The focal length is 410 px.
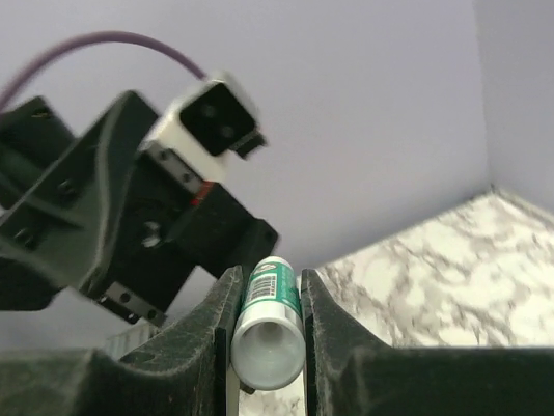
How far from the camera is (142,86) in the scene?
62.4cm

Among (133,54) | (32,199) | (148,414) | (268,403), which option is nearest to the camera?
(148,414)

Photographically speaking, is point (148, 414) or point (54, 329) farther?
point (54, 329)

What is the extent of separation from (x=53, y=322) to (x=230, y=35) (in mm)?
603

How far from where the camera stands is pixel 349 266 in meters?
0.747

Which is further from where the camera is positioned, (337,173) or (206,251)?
(337,173)

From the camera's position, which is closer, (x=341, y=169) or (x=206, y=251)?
(x=206, y=251)

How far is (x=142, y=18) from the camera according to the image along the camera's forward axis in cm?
58.6

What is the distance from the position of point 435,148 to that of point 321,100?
256mm

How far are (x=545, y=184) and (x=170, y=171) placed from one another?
681 millimetres

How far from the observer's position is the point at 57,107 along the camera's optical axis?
0.612 metres

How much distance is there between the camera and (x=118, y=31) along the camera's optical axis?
586mm

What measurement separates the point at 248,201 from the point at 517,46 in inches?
19.74

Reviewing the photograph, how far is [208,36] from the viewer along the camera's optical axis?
0.613 m

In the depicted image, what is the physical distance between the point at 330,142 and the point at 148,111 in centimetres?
52.7

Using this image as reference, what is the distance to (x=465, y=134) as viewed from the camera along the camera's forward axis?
0.776m

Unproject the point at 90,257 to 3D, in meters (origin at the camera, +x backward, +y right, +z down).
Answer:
(-0.156, -0.071, 0.019)

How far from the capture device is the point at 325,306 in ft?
0.335

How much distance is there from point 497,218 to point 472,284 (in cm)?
17.6

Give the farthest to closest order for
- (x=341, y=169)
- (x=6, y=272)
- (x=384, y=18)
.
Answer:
(x=341, y=169) → (x=384, y=18) → (x=6, y=272)

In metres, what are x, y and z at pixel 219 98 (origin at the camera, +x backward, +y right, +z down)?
(-0.269, -0.037, -0.071)

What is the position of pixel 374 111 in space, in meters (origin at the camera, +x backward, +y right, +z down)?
(-0.717, 0.172, -0.170)

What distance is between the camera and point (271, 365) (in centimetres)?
10.5
